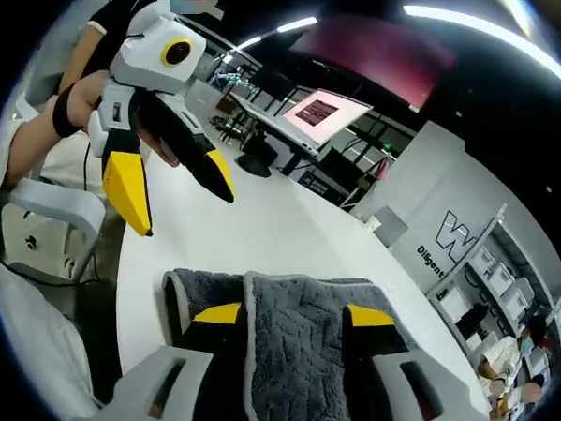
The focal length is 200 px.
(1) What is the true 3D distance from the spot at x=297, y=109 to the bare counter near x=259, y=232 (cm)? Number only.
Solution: 64.4
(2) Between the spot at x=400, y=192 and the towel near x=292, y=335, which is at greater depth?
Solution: spot at x=400, y=192
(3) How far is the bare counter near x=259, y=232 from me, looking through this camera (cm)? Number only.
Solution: 27.8
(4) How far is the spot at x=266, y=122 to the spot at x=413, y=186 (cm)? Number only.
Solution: 257.2
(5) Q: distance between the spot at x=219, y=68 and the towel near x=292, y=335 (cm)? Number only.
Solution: 611.8
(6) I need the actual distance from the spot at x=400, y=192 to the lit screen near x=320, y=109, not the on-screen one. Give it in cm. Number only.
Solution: 228.2
